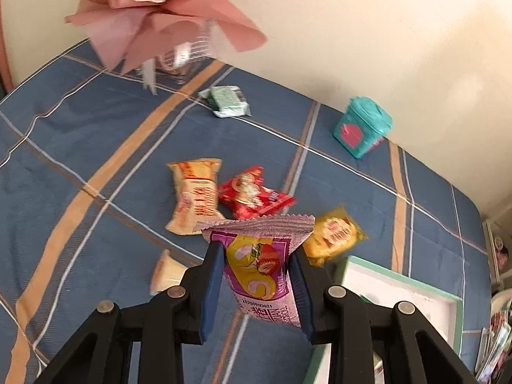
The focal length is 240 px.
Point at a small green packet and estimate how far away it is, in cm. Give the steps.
Position in the image: (227, 100)
Endpoints: (205, 102), (247, 99)
Apparent size = √((247 - 205)² + (102 - 99)²) = 42 px
True size ≈ 6.8 cm
Distance from the camera = focal length · true size / apparent size = 240 · 6.8 / 42 = 38.9 cm
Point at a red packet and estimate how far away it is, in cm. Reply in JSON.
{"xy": [250, 192], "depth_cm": 25.8}
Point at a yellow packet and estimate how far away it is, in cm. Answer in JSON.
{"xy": [333, 235], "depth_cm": 24.8}
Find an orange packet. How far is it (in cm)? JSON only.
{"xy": [194, 196], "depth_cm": 24.0}
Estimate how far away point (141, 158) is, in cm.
29.1
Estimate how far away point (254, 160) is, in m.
0.332
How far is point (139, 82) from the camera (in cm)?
37.3
